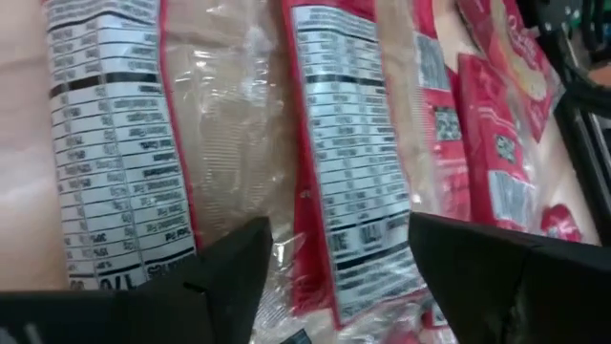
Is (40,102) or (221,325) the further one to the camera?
(40,102)

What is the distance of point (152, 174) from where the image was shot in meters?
0.091

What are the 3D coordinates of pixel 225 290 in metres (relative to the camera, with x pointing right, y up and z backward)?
(-0.019, -0.026, -0.071)

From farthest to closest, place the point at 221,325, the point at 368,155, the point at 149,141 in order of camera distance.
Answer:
the point at 368,155
the point at 149,141
the point at 221,325

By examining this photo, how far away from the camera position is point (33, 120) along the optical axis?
0.101 metres

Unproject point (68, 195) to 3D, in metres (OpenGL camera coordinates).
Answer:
(-0.066, -0.006, -0.084)

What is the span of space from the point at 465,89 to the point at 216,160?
0.578 ft

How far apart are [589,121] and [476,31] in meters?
0.285

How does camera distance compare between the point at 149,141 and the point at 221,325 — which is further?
the point at 149,141

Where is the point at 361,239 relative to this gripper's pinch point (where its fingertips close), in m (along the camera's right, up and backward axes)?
(0.010, -0.005, -0.006)

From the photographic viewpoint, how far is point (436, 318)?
16.6 cm

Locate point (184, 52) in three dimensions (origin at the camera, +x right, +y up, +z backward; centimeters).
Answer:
(-4.2, 4.1, -10.4)

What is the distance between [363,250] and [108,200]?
85 mm

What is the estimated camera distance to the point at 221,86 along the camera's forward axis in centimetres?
10.9

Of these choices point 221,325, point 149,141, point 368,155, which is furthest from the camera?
point 368,155

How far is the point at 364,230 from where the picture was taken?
116 millimetres

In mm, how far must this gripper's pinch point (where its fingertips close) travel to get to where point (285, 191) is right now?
23

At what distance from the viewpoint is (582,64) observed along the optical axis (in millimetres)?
379

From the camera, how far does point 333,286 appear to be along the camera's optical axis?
11.1 cm

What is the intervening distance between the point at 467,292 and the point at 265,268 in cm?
5.8

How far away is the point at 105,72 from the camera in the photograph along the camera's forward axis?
0.284 ft

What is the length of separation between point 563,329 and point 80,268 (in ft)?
0.347

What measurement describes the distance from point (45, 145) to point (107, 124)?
3.4cm

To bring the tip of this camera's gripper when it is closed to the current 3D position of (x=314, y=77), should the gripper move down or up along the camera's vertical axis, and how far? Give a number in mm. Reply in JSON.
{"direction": "up", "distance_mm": 54}

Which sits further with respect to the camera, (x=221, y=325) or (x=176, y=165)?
(x=176, y=165)

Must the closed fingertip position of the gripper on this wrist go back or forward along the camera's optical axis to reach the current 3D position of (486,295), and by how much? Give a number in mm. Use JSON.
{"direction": "back", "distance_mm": 45}

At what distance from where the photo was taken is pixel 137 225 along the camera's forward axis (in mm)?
88
